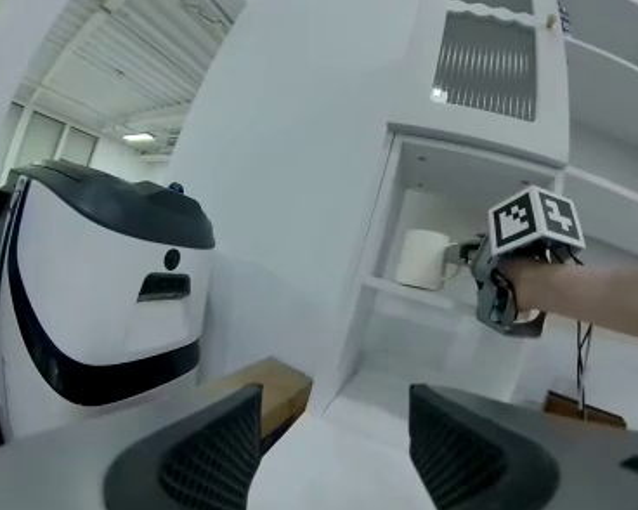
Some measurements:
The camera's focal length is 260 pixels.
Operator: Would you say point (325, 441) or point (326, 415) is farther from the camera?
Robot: point (326, 415)
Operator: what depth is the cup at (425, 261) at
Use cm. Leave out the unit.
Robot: 39
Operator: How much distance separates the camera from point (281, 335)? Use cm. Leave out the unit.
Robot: 80
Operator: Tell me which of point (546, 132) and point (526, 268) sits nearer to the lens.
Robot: point (526, 268)
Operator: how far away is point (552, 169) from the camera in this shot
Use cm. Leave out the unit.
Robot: 31
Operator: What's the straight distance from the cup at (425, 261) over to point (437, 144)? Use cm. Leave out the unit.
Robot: 19
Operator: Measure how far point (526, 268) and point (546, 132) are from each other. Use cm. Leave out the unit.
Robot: 24
